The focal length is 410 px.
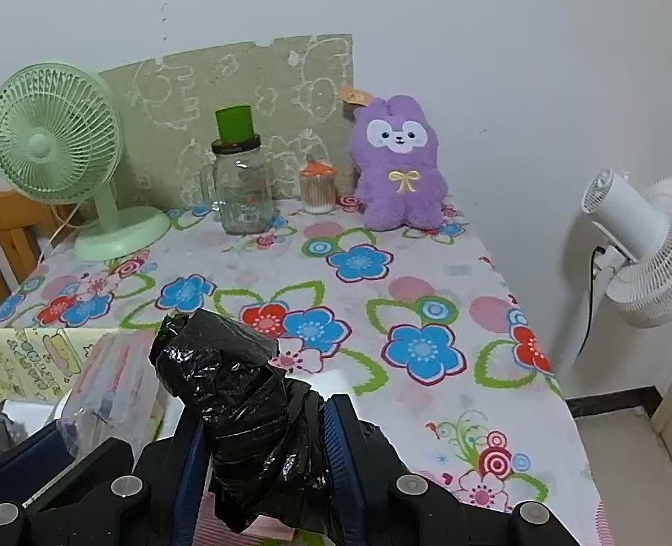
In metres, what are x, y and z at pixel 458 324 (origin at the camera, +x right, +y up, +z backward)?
(0.130, -0.051, -0.418)

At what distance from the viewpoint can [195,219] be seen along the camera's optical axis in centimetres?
67.5

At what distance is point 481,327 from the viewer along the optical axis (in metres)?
0.413

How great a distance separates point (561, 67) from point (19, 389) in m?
0.920

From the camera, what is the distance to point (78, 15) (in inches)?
20.62

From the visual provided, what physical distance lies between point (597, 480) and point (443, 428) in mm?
1039

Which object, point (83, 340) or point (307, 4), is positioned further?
point (307, 4)

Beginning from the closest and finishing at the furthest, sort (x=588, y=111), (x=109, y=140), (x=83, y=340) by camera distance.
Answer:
1. (x=83, y=340)
2. (x=109, y=140)
3. (x=588, y=111)

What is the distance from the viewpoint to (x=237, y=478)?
10.3cm

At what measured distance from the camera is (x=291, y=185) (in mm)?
727

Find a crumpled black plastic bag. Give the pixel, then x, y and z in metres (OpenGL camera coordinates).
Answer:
(243, 387), at (-0.024, -0.031, -0.106)

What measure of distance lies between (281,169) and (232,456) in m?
0.656

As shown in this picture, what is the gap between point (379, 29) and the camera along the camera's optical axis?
23.13 inches

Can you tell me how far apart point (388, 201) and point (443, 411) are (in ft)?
1.108

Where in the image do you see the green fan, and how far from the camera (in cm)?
[56, 144], 43.4 cm

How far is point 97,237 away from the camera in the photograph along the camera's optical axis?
0.601 metres

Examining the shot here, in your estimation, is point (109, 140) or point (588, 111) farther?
point (588, 111)

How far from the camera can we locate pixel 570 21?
559 mm

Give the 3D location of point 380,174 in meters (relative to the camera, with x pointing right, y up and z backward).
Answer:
(0.066, 0.142, -0.586)
